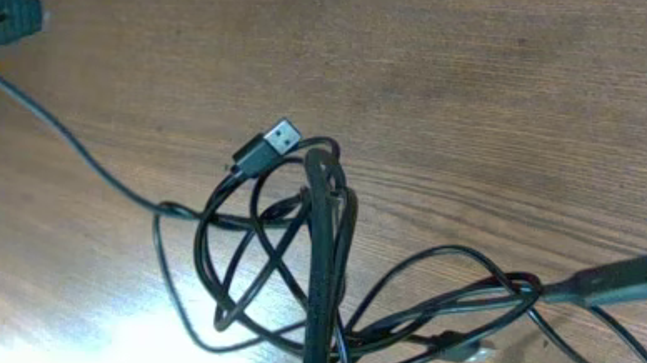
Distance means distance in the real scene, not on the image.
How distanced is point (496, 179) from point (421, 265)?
73mm

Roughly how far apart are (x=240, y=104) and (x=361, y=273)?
16.5 centimetres

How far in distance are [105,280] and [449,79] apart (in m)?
0.39

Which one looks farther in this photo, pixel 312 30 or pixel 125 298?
pixel 125 298

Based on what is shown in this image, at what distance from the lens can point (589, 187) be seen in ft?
0.95

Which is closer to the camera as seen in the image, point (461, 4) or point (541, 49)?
point (541, 49)

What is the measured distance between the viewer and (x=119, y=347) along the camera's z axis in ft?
1.70

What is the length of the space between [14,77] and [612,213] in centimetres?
62.3

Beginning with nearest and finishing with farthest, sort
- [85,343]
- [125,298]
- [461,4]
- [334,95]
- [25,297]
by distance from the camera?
[461,4] → [334,95] → [125,298] → [85,343] → [25,297]

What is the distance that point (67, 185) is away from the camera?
0.56 metres

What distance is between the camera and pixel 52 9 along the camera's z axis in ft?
1.88

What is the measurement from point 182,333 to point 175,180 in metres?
0.13

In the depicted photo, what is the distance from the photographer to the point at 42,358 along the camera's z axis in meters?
0.60

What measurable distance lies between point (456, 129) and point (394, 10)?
0.292 ft

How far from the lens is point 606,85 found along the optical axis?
287 millimetres

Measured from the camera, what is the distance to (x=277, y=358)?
0.41 m

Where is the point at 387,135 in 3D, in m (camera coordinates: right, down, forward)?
(0.042, -0.030, 0.358)

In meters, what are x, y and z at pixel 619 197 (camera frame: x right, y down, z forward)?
(0.155, 0.008, 0.283)

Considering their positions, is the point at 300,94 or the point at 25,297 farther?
the point at 25,297

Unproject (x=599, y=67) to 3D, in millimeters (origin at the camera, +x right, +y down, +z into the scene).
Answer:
(146, -61, 289)

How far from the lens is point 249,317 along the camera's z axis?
0.41 meters

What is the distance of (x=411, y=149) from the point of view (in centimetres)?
34.9

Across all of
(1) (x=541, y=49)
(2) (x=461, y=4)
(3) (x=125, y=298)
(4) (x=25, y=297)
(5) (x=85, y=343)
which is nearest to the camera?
(1) (x=541, y=49)
